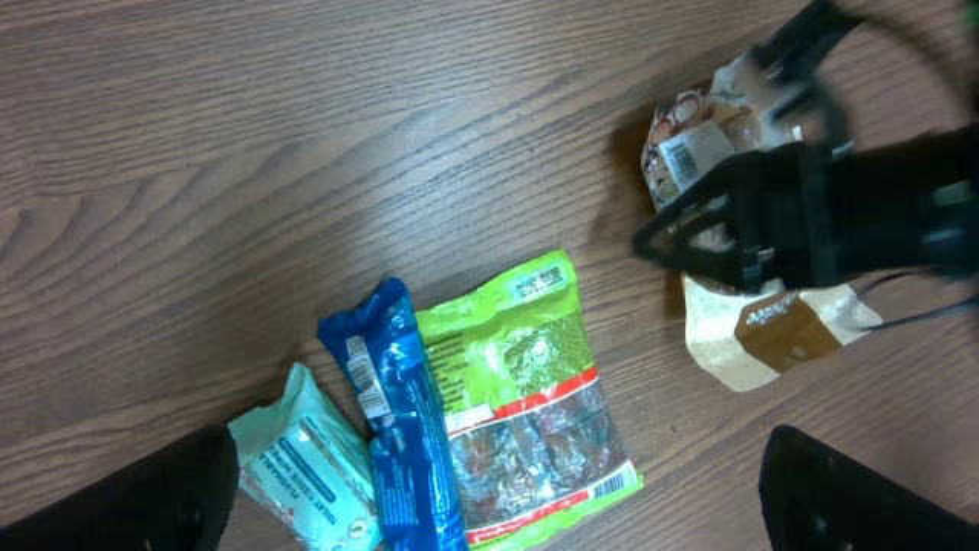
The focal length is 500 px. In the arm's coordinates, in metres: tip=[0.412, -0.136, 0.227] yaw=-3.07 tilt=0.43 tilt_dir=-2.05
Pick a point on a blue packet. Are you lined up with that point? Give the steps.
Blue packet: pixel (369, 335)
Where the gripper would land: (408, 302)
Error right in the image ≈ -0.022 m
Error up in the image ≈ -0.017 m
Image right, in the arm's axes = (cos(yaw), sin(yaw)) = (cos(-3.07), sin(-3.07)) = (-0.997, -0.072)
Image up, in the arm's axes = (-sin(yaw), cos(yaw)) = (0.072, -0.997)
Move = error right × image right + error up × image up = -0.022 × (-0.997, -0.072) + (-0.017) × (0.072, -0.997) = (0.021, 0.019) m
Goal = tip + move = (0.412, -0.136) + (0.021, 0.019) = (0.433, -0.117) m
Distance to move = √(0.021² + 0.019²) = 0.028 m
Lined up (within 0.02 m)? 0.028 ≥ 0.02, so no
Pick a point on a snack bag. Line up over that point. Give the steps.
Snack bag: pixel (303, 476)
Where the gripper would land: (408, 302)
Error right in the image ≈ -0.059 m
Error up in the image ≈ -0.098 m
Image right, in the arm's axes = (cos(yaw), sin(yaw)) = (cos(-3.07), sin(-3.07)) = (-0.997, -0.072)
Image up, in the arm's axes = (-sin(yaw), cos(yaw)) = (0.072, -0.997)
Move = error right × image right + error up × image up = -0.059 × (-0.997, -0.072) + (-0.098) × (0.072, -0.997) = (0.052, 0.102) m
Goal = tip + move = (0.412, -0.136) + (0.052, 0.102) = (0.464, -0.034) m
Distance to move = √(0.052² + 0.102²) = 0.114 m
Lined up to begin with (within 0.02 m)? 0.114 ≥ 0.02, so no
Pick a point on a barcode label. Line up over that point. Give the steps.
Barcode label: pixel (545, 280)
Where the gripper would land: (408, 302)
Error right in the image ≈ 0.092 m
Error up in the image ≈ 0.009 m
Image right, in the arm's axes = (cos(yaw), sin(yaw)) = (cos(-3.07), sin(-3.07)) = (-0.997, -0.072)
Image up, in the arm's axes = (-sin(yaw), cos(yaw)) = (0.072, -0.997)
Move = error right × image right + error up × image up = 0.092 × (-0.997, -0.072) + 0.009 × (0.072, -0.997) = (-0.091, -0.016) m
Goal = tip + move = (0.412, -0.136) + (-0.091, -0.016) = (0.321, -0.152) m
Distance to move = √((-0.091)² + (-0.016)²) = 0.092 m
Lined up to begin with (within 0.02 m)? 0.092 ≥ 0.02, so no
